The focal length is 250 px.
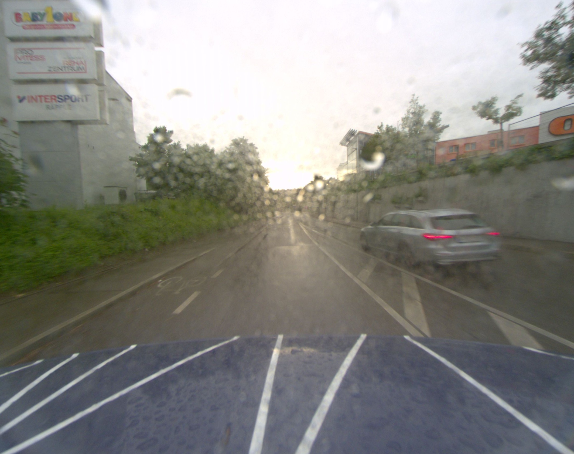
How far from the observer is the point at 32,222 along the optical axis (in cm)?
579

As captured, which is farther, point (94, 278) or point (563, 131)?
point (563, 131)

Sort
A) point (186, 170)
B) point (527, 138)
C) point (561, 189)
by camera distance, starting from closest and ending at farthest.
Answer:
point (561, 189) → point (186, 170) → point (527, 138)

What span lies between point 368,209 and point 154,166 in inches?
793

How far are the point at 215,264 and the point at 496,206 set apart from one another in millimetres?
11334

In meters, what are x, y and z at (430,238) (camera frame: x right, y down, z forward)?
(3.03, 0.23, 5.31)

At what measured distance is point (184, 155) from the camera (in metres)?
20.4

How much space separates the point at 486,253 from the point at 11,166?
32.5 feet

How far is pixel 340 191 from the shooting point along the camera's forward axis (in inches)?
1590

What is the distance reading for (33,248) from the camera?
5.17 m

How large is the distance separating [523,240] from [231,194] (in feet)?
95.0

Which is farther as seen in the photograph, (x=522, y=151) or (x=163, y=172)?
(x=163, y=172)

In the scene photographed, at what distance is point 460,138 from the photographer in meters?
36.2

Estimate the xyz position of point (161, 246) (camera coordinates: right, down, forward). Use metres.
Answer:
(-5.00, 0.75, 9.72)

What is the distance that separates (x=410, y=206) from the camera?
16.5m

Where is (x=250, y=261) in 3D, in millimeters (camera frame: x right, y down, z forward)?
(-1246, 1171, 8394)

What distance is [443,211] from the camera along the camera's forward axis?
43.8 feet

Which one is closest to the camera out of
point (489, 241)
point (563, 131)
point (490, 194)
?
point (489, 241)

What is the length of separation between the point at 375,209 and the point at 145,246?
1972 cm

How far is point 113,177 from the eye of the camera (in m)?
21.0

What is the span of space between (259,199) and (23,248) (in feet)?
110

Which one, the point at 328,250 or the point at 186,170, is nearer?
the point at 328,250

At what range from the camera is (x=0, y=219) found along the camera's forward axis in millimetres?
4673
